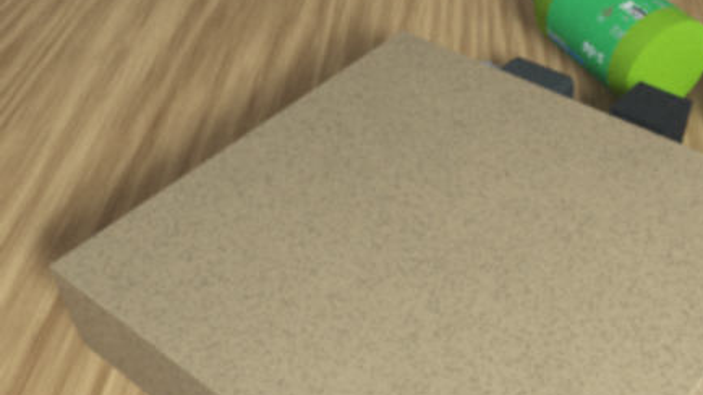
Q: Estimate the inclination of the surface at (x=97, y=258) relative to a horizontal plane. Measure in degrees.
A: 0
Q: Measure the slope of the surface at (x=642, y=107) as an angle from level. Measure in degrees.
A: 0
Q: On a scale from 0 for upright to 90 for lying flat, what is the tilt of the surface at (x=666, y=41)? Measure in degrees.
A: 1
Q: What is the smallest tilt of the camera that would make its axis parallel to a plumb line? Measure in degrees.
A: 48
